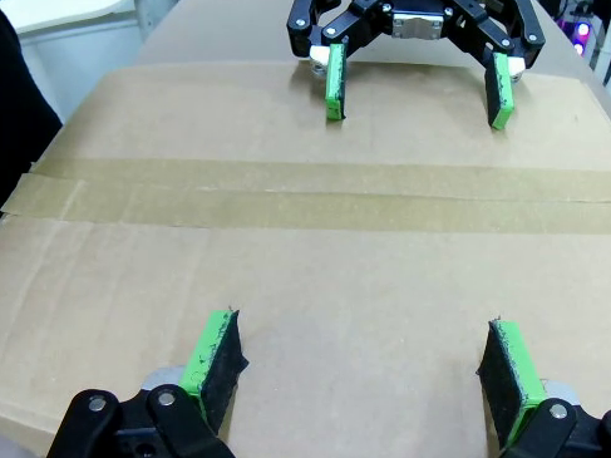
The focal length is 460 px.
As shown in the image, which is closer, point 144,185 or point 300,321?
point 300,321

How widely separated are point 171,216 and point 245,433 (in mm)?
104

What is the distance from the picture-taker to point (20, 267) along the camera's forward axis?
18.1 centimetres

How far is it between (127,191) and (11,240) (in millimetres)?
66

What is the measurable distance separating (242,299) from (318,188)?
6.5 centimetres

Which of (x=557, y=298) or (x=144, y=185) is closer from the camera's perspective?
(x=557, y=298)

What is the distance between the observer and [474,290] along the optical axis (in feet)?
0.536

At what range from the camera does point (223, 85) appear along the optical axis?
0.269 meters

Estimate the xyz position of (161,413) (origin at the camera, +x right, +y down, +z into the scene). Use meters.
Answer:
(-0.032, 0.040, 0.092)

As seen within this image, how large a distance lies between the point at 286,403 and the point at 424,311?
5.9 cm

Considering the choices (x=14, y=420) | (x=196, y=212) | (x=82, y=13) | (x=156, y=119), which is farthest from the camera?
(x=82, y=13)

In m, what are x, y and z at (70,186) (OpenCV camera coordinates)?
(-0.124, -0.021, 0.217)

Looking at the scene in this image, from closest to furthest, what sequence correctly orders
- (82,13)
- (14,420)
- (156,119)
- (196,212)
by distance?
(14,420) → (196,212) → (156,119) → (82,13)

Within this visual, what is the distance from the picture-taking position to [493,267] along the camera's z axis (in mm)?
170

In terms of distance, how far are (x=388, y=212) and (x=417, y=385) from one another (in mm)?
78

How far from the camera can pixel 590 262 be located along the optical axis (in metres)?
0.167

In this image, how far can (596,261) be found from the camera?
16.7 cm

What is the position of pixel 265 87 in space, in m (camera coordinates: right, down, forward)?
(-0.025, -0.086, 0.267)

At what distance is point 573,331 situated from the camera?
147mm

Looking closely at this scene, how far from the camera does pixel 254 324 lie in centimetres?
15.9

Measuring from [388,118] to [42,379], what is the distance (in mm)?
207

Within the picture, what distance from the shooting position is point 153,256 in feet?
0.602

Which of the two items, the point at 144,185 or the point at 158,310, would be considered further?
the point at 144,185
